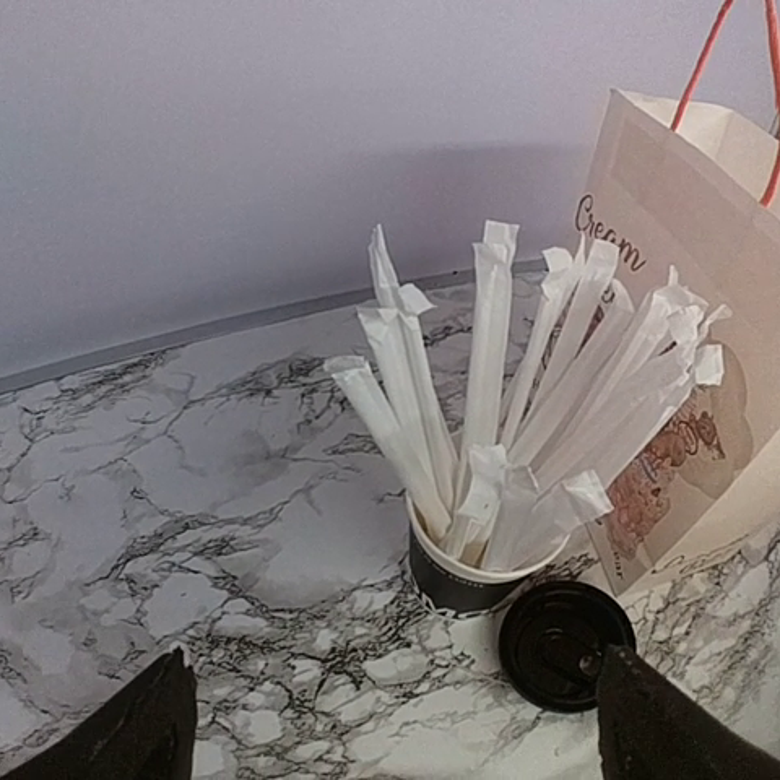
Input: nearest to the jaws — the bag at x=779, y=251 or the black paper cup at x=454, y=589?
Output: black paper cup
Input: Along the approach vector, what's the offset from the TCP to the round black lid at x=559, y=629, in centimeters? Just the number.
Output: 17.0
Input: What side-to-side motion aligns the claw with the round black lid at x=559, y=629, in centimeters?
Output: 10.8 right
